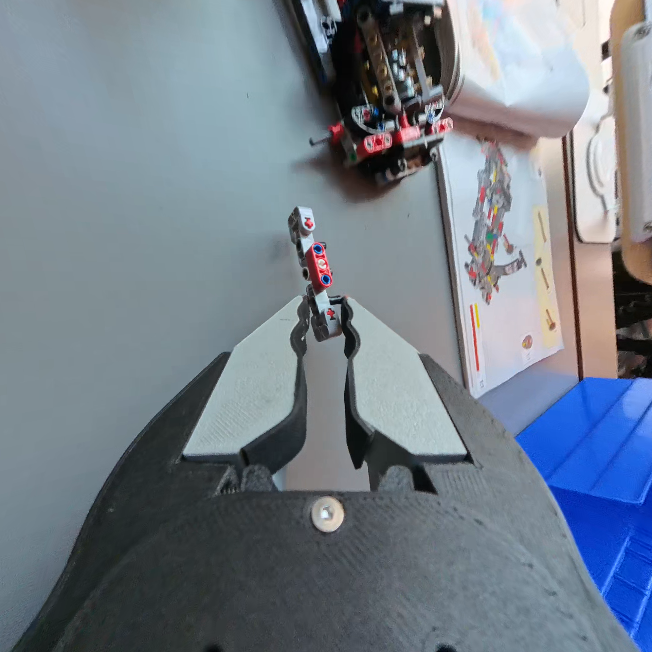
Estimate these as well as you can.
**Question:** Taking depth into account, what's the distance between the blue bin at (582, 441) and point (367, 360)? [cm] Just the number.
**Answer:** 30.8

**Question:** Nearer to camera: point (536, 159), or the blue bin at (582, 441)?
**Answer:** blue bin at (582, 441)

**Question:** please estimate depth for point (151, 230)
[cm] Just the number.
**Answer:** 12.7

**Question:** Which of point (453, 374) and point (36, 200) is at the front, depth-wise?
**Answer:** point (36, 200)

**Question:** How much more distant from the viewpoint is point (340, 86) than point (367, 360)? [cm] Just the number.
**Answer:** 7.6

